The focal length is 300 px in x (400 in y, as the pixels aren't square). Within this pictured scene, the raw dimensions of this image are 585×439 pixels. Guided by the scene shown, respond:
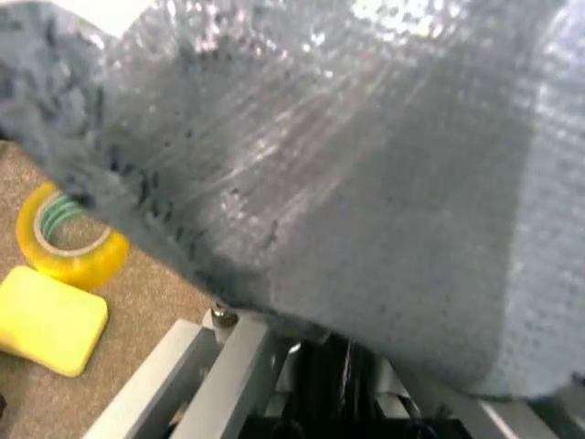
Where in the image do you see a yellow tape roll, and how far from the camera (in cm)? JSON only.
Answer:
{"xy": [69, 238], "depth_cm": 40.4}

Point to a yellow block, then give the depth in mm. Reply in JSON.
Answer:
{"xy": [50, 320], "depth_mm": 335}

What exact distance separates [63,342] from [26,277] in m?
0.076

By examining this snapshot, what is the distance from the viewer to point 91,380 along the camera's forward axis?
34.4 centimetres

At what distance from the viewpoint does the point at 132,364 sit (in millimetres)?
365

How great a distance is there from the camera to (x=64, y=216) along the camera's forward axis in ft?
1.340

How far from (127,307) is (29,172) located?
0.736ft

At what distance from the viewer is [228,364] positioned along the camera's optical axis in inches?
2.60

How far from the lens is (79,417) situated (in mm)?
325

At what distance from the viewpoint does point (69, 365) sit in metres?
0.328

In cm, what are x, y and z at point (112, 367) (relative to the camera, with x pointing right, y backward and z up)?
(-21.6, -35.7, -13.3)

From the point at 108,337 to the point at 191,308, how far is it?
103 mm

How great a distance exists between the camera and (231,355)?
2.68 inches

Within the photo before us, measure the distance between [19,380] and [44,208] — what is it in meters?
0.155

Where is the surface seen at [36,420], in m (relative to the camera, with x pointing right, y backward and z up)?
(-0.271, -0.313, -0.158)

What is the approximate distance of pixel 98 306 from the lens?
36.0cm
